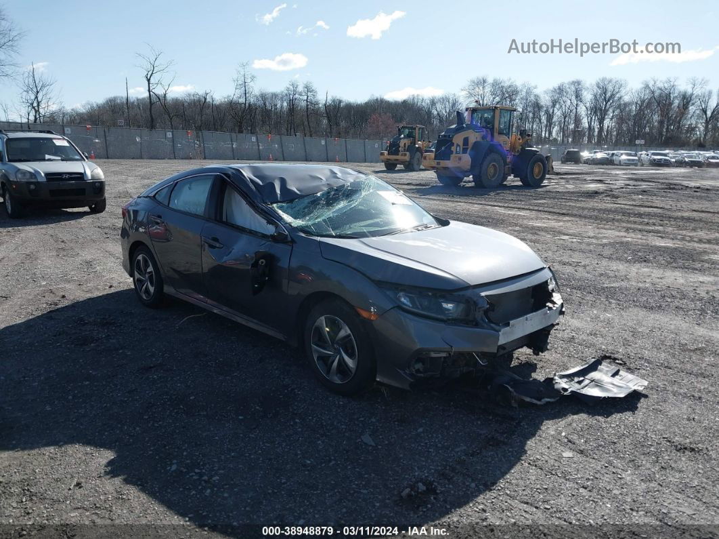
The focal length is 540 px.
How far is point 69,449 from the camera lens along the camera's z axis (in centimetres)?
328

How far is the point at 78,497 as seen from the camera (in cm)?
284

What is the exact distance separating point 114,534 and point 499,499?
6.23ft

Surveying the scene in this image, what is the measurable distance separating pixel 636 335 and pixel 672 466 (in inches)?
88.7

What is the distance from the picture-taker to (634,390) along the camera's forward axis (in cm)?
385

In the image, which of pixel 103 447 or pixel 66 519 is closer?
pixel 66 519

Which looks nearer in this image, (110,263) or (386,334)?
(386,334)

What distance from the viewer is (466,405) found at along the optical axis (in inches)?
148

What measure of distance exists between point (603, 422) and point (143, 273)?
4.69 metres

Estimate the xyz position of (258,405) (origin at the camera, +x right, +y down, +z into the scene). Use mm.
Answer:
(-712, 952, 3807)

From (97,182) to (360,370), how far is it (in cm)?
1101

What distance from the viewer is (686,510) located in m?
2.67

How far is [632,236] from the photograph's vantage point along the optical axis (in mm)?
10836

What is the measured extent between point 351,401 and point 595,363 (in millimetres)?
1924

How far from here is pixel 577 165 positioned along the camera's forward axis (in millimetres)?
49281

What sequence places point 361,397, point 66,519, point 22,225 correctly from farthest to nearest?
point 22,225 > point 361,397 > point 66,519

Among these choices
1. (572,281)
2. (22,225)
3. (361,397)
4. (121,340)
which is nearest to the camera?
(361,397)

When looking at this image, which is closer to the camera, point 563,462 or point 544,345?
point 563,462

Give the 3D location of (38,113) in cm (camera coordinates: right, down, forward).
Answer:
(-3415, -1659, 5766)

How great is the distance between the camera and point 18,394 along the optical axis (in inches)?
156

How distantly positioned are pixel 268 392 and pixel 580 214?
12417 millimetres

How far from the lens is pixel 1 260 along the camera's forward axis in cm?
829

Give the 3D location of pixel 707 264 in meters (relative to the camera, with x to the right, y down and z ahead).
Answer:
(5.32, -0.07, 8.26)
